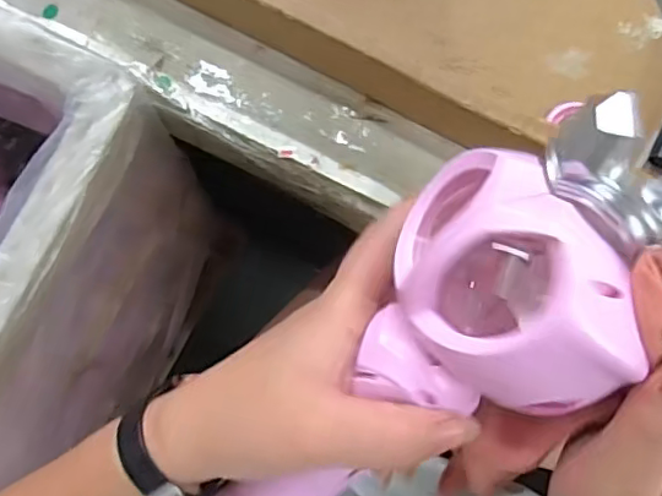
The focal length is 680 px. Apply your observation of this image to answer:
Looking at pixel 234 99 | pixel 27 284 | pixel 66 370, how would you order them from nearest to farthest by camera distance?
pixel 27 284
pixel 234 99
pixel 66 370

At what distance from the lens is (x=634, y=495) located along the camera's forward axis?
0.224 m

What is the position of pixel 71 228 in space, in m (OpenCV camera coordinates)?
(-0.134, -0.011, 0.365)

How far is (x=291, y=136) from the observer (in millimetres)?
390

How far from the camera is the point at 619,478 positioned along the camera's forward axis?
22.5 cm

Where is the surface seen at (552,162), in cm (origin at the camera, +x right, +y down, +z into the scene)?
(7.4, -2.9, 22.2)

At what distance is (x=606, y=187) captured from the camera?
8.29 inches

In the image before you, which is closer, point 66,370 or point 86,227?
point 86,227

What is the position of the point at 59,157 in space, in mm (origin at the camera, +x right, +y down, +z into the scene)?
(-139, -47, 361)

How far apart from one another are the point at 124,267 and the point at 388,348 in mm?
301

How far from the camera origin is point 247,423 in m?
0.250

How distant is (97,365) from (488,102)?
14.05 inches

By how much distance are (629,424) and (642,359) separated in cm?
2.5

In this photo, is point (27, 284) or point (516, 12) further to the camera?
point (516, 12)

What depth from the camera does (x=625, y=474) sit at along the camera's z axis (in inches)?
8.78

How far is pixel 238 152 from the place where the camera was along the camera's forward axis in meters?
0.395

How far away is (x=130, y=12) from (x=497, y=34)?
21.6cm

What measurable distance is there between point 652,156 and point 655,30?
3.10 inches

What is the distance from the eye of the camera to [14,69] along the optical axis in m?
0.371

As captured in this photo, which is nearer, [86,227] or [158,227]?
[86,227]

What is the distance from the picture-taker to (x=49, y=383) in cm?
46.7

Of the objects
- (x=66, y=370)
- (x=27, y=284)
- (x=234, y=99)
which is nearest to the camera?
(x=27, y=284)

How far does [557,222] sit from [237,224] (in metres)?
0.570
